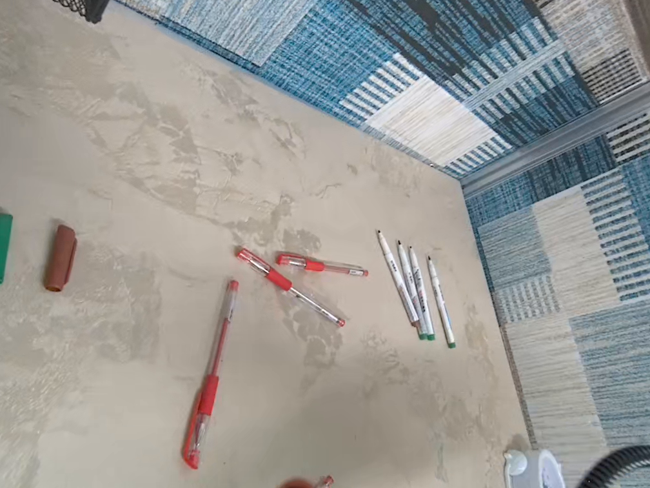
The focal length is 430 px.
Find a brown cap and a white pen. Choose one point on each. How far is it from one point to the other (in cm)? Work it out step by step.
Brown cap: pixel (65, 237), depth: about 29.9 cm
White pen: pixel (443, 312), depth: about 66.2 cm
Gap across the image: about 38.7 cm
Depth gap = 66.2 - 29.9 = 36.3 cm
Distance = sqrt(gap across the image^2 + depth gap^2) = sqrt(38.7^2 + 36.3^2) = 53.1 cm
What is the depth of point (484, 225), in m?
0.88
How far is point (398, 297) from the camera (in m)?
0.59
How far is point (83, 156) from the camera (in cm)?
33.5
